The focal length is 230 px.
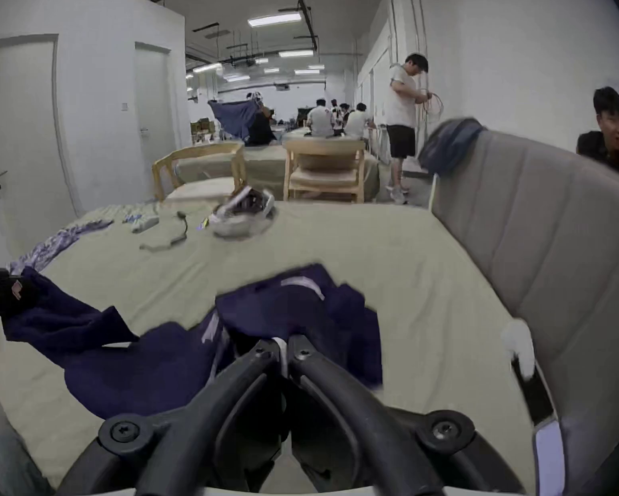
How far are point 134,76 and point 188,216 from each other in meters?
2.749

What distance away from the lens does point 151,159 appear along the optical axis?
8.191 ft

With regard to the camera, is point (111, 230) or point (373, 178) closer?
point (111, 230)

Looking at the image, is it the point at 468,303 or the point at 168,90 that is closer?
the point at 468,303

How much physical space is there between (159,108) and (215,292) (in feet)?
11.388

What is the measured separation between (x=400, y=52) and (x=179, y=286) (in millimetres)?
4160

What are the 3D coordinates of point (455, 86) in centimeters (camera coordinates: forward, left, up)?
(220.2, -209.1, 216.1)

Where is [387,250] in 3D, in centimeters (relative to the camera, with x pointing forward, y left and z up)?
(62.9, -22.1, -0.7)

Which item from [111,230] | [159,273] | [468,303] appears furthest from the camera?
[111,230]

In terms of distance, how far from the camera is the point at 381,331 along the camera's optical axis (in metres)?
0.390

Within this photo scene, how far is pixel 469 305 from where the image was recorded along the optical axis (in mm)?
428

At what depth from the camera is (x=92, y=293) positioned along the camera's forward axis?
417 millimetres

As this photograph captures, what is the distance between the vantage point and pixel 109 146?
5.544 ft

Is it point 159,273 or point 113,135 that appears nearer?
point 159,273

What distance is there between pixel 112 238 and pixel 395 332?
1.014 meters

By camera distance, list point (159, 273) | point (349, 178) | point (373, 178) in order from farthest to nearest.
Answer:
1. point (373, 178)
2. point (349, 178)
3. point (159, 273)

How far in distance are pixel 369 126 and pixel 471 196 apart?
4.086 meters

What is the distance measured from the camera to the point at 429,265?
1.843ft

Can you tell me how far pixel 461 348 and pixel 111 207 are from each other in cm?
171.3

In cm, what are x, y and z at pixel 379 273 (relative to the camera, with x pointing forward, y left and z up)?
(53.9, -17.0, -6.1)

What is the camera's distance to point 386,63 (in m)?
3.360

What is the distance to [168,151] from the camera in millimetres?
2845

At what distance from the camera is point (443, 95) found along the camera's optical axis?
2.505 metres
